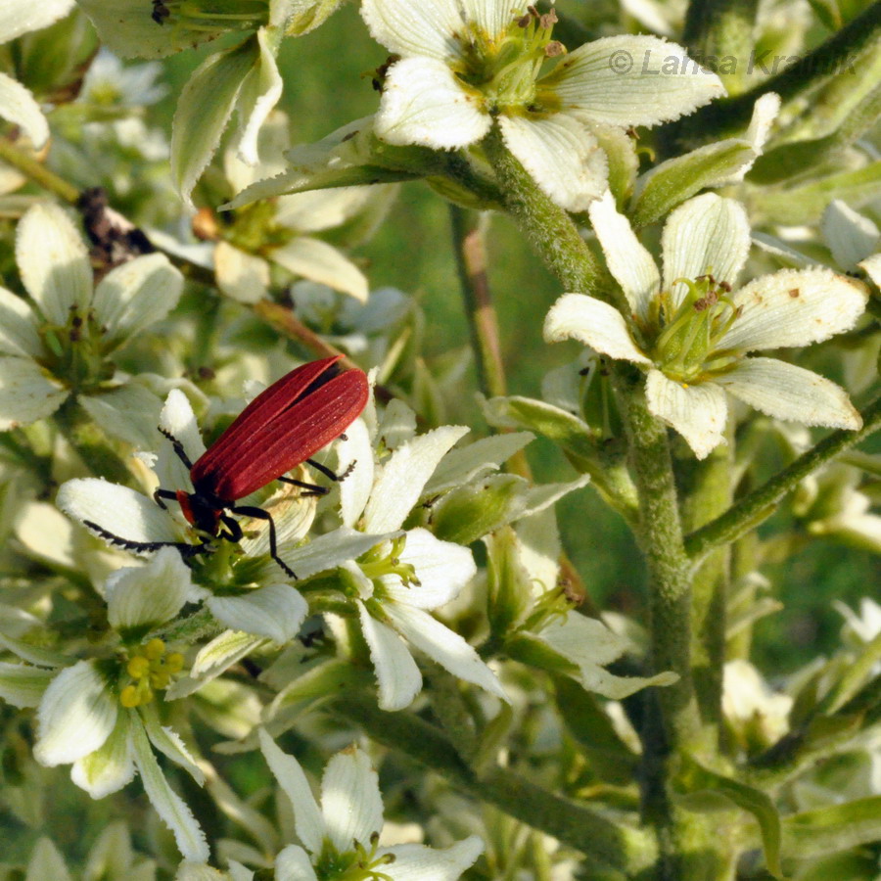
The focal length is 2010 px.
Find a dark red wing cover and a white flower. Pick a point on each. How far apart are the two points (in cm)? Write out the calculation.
Dark red wing cover: at (282, 430), depth ≈ 9.5 cm
White flower: at (712, 322), depth ≈ 10.0 cm
Difference in the image plane ≈ 2.2 cm
Depth difference = 10.0 − 9.5 = 0.5 cm
Straight-line distance = √(difference in the image plane² + depth difference²) = √(2.2² + 0.5²) = 2.3 cm
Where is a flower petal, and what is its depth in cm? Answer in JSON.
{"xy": [631, 81], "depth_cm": 9.3}
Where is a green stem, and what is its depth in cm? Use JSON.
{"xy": [505, 788], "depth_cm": 11.1}
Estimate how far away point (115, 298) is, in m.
0.117
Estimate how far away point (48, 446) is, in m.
0.125
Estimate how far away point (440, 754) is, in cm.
11.1
